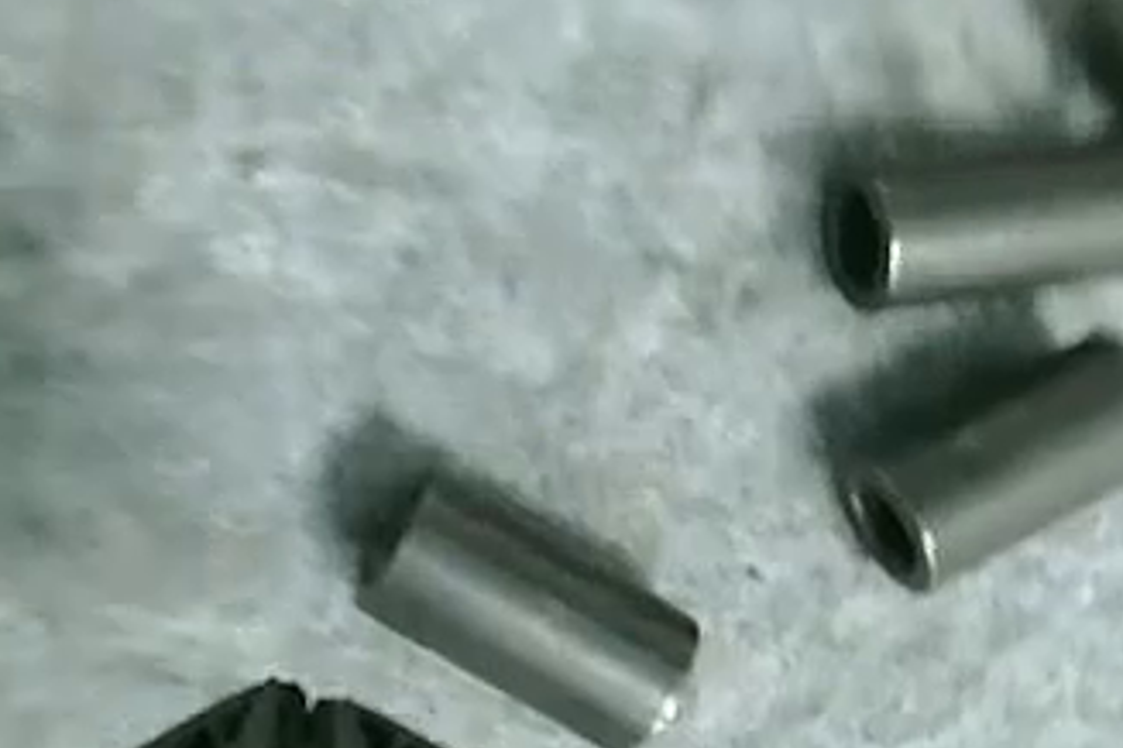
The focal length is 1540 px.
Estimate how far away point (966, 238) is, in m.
0.166
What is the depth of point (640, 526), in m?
0.175
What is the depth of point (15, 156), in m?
0.166
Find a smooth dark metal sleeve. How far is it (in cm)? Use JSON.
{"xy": [1073, 214], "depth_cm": 16.8}
